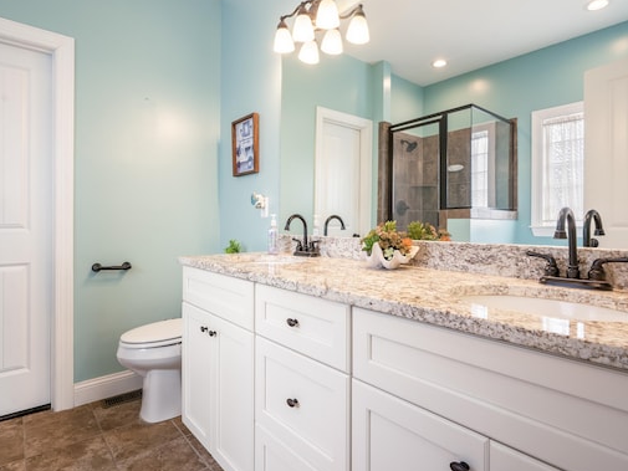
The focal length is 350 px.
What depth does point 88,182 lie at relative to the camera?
2154 mm

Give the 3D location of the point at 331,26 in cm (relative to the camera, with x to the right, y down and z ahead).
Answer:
(9, -100, 164)

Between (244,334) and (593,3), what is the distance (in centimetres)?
148

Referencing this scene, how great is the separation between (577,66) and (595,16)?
129 millimetres

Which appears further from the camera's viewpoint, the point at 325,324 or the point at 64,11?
the point at 64,11

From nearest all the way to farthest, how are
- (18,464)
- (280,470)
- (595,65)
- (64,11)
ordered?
(595,65)
(280,470)
(18,464)
(64,11)

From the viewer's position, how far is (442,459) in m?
0.69

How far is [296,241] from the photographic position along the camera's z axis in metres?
1.97

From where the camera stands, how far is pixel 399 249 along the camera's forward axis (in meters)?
1.32

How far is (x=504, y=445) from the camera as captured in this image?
0.60 m

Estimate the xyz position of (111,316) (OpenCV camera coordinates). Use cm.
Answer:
(-125, 50, 226)

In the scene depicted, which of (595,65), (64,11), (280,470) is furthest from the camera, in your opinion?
(64,11)

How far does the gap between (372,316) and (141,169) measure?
2.06 meters

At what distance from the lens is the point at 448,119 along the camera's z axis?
1.27 metres

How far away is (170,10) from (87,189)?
1340mm

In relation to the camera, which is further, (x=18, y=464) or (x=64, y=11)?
(x=64, y=11)

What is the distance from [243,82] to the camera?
2.33 m

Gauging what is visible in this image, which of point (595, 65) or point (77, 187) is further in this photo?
point (77, 187)

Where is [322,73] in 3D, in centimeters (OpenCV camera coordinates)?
(5, -85, 180)

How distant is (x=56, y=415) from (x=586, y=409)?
2.49m

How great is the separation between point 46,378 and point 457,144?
2529mm

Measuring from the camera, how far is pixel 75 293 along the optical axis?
2136mm

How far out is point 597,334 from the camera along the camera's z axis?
51 centimetres
